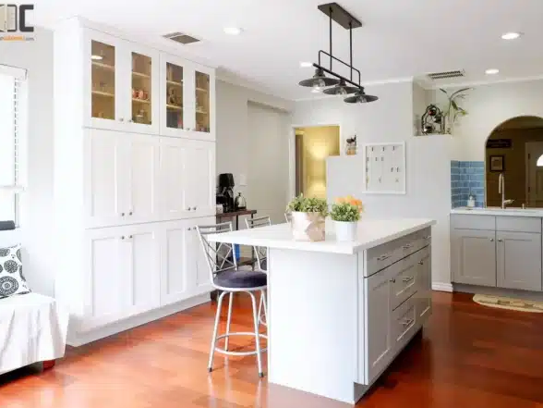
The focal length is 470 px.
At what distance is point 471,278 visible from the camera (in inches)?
204

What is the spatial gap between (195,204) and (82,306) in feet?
4.71

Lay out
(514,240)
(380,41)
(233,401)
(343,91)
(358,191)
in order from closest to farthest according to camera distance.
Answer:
1. (233,401)
2. (343,91)
3. (380,41)
4. (514,240)
5. (358,191)

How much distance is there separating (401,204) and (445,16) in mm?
2602

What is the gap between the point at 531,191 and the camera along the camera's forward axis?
18.0 feet

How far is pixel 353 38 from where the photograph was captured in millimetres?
3994

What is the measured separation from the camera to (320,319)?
272 cm

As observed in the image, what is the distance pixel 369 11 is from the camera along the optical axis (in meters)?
3.35

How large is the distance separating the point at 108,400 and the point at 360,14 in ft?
9.89

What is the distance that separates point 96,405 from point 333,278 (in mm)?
1506

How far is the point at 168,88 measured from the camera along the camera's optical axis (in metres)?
4.36

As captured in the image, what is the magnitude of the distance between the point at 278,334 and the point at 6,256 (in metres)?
2.03

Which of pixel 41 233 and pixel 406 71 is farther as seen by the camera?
pixel 406 71

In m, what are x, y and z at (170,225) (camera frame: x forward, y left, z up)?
(4.35, 0.92, -0.19)

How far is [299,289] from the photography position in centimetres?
280

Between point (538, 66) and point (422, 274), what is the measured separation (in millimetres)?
2839

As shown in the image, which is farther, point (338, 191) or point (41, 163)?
point (338, 191)

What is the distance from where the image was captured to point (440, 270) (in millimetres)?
5368

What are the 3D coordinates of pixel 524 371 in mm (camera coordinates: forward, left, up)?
(3075, -1668, -1100)

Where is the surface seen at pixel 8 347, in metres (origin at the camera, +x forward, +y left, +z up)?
(2.99, 1.63, -0.89)

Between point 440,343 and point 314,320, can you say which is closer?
point 314,320

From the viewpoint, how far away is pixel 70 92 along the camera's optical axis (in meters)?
3.65

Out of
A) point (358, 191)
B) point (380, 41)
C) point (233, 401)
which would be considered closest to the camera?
point (233, 401)
